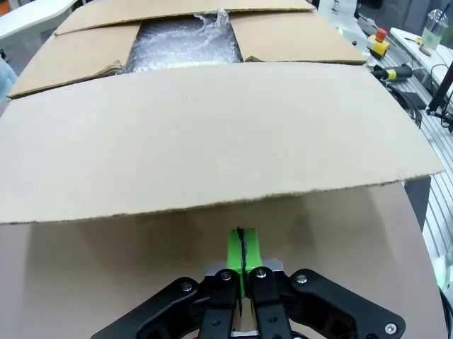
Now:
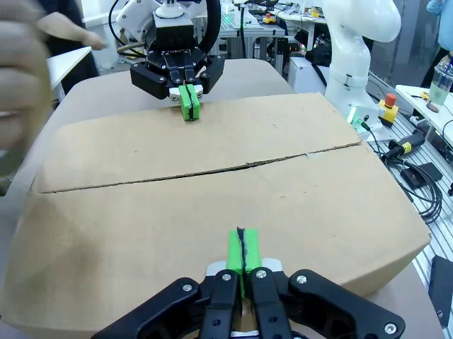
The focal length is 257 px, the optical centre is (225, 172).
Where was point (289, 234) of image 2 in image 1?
[238, 37]
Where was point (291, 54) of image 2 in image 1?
out of view
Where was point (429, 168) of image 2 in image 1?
[413, 96]
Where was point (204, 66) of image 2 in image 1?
out of view
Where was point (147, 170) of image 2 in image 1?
[143, 14]
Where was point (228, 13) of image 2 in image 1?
out of view
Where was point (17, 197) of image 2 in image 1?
hidden
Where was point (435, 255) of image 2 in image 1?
hidden
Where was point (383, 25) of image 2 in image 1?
out of view
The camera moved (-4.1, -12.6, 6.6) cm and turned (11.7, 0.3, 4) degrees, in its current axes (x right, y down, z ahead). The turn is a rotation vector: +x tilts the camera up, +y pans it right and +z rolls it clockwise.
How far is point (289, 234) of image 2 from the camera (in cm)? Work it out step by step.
Match in image 1: (238, 37)
Lens distortion: too large to triangulate
Estimated depth ≈ 17.5 cm
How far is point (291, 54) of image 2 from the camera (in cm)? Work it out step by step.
Match in image 1: out of view, so can't triangulate
Estimated depth ≈ 216.4 cm
